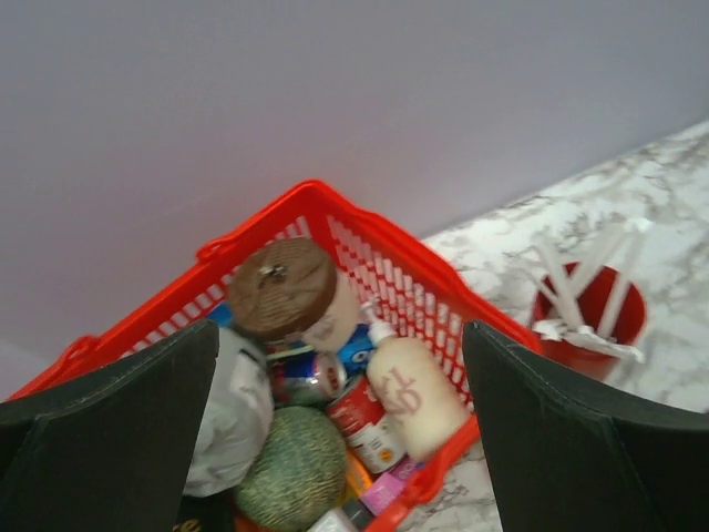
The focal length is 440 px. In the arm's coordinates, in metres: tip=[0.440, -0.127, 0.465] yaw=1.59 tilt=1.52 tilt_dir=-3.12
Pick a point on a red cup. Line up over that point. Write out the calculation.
Red cup: pixel (594, 365)
Spot straight below the gripper: (418, 515)
Error right in the picture: about 0.198 m
Error up in the picture: about 0.113 m
Picture right, in the arm's axes = (cos(yaw), sin(yaw)) = (cos(1.59), sin(1.59)) = (-0.019, 1.000)
Picture up, in the arm's axes = (-sin(yaw), cos(yaw)) = (-1.000, -0.019)
Move = error right * picture right + error up * picture up = 0.198 * (-0.019, 1.000) + 0.113 * (-1.000, -0.019) = (-0.117, 0.196) m
Goal = tip + move = (0.440, -0.127) + (-0.117, 0.196) = (0.323, 0.069) m
Distance to move = sqrt((-0.117)^2 + 0.196^2) = 0.228 m
Lined up before the move (within 0.02 m)? 0.228 >= 0.02, so no
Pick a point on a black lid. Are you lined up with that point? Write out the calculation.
Black lid: pixel (356, 510)
Spot straight below the gripper: (418, 515)
Error right in the picture: about -0.056 m
Error up in the picture: about -0.006 m
Picture right, in the arm's axes = (cos(yaw), sin(yaw)) = (cos(1.59), sin(1.59)) = (-0.019, 1.000)
Picture up, in the arm's axes = (-sin(yaw), cos(yaw)) = (-1.000, -0.019)
Move = error right * picture right + error up * picture up = -0.056 * (-0.019, 1.000) + (-0.006) * (-1.000, -0.019) = (0.007, -0.056) m
Goal = tip + move = (0.440, -0.127) + (0.007, -0.056) = (0.447, -0.183) m
Distance to move = sqrt(0.007^2 + (-0.056)^2) = 0.056 m
Lined up (within 0.02 m)? 0.056 >= 0.02, so no
